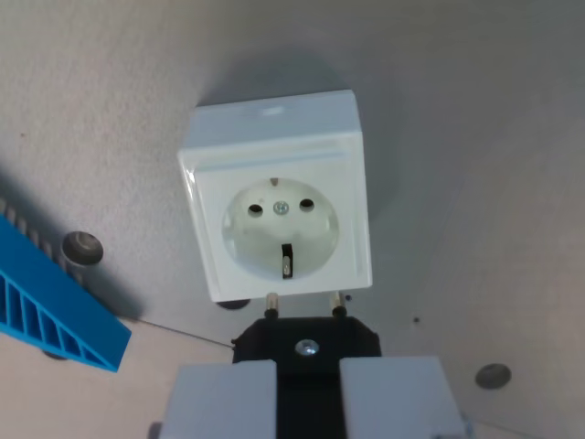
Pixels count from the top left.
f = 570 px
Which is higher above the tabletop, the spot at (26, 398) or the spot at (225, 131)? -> The spot at (225, 131).
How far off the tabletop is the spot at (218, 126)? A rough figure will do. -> 1 in.
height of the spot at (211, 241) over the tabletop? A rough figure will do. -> 2 in.
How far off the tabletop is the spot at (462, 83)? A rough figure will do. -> 0 in.
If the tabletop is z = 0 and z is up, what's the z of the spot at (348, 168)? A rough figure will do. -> 2 in.
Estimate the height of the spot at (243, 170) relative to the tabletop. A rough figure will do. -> 2 in.
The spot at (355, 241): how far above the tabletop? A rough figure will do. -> 2 in.
